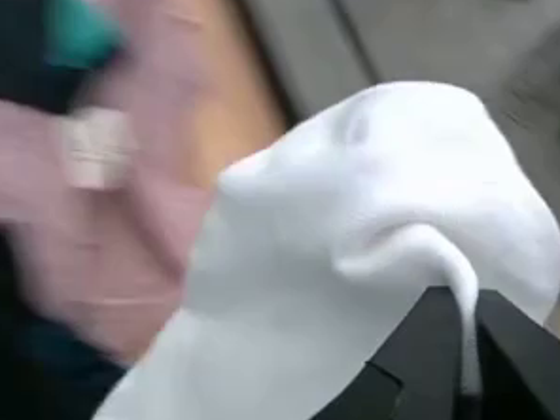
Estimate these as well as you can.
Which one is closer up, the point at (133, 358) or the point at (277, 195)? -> the point at (277, 195)
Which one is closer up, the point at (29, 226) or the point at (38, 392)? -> the point at (38, 392)
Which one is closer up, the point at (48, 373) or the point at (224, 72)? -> the point at (48, 373)
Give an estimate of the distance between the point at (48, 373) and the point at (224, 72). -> approximately 34.2 centimetres
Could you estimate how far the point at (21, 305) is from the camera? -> approximately 38.9 centimetres
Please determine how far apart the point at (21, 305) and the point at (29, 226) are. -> approximately 5.4 centimetres
